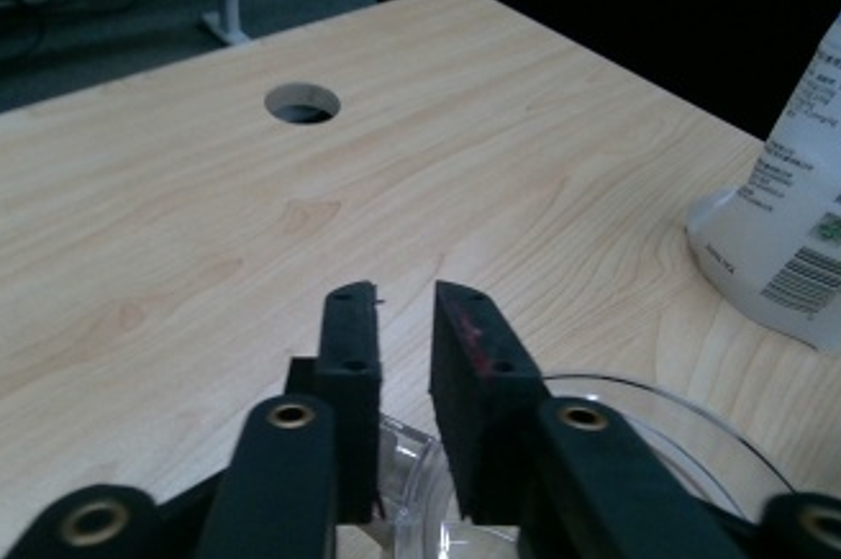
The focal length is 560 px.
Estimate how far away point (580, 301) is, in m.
0.280
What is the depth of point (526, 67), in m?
0.426
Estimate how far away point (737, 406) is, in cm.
24.9
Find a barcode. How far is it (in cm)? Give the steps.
Pixel: (814, 278)
Endpoints: (786, 306), (833, 259)
Size in pixels = sqrt((833 - 786)^2 + (306 - 259)^2) = 66 px
Physical size: about 2.9 cm
Distance = focal length * physical size / size in pixels = 560 * 2.9 / 66 = 24.6 cm
